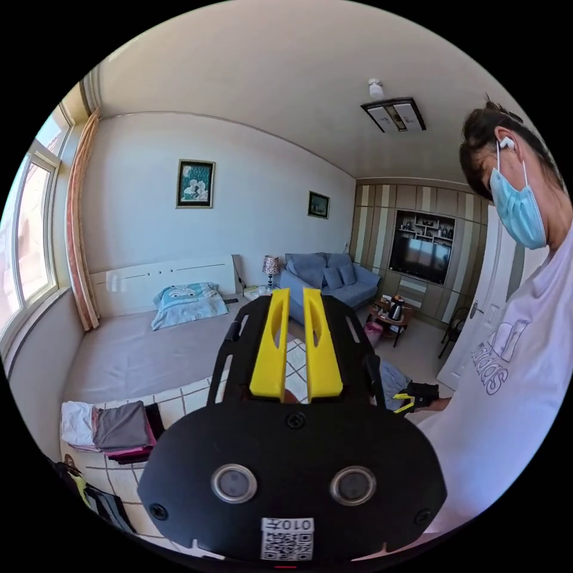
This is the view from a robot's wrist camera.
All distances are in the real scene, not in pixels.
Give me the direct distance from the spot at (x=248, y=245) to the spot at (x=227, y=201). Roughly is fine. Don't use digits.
seventy-six centimetres
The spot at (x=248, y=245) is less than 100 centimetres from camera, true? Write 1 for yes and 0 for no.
0
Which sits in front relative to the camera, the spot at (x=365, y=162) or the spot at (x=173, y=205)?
the spot at (x=173, y=205)
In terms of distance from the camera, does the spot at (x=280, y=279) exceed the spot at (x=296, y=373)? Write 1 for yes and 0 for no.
1
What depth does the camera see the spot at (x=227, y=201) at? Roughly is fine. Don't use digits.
two hundred fourteen centimetres
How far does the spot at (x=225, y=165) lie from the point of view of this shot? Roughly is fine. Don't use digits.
one hundred ninety-two centimetres
